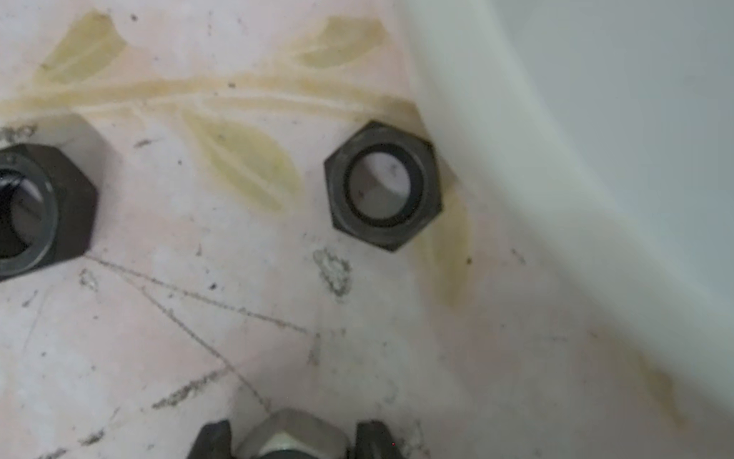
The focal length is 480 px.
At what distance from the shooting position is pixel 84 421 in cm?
9.9

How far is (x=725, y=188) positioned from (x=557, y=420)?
53mm

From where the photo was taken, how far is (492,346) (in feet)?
0.34

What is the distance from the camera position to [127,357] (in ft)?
0.33

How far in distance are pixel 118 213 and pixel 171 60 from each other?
3.3cm

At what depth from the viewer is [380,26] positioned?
0.323 feet

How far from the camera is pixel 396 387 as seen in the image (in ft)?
0.34

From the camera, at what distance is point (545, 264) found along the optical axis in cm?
10.4

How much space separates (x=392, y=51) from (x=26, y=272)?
83mm

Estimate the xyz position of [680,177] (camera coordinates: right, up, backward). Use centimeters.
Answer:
(5.9, 1.0, -10.4)

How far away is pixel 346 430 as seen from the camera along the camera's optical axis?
10.4 cm

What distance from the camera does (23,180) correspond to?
0.09 meters

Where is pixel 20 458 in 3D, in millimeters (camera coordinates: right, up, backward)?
(-76, -47, -99)

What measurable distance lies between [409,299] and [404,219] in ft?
0.06

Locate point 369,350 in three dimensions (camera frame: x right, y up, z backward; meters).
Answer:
(0.000, -0.023, -0.103)

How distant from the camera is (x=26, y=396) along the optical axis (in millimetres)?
98

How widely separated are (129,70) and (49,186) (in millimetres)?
29
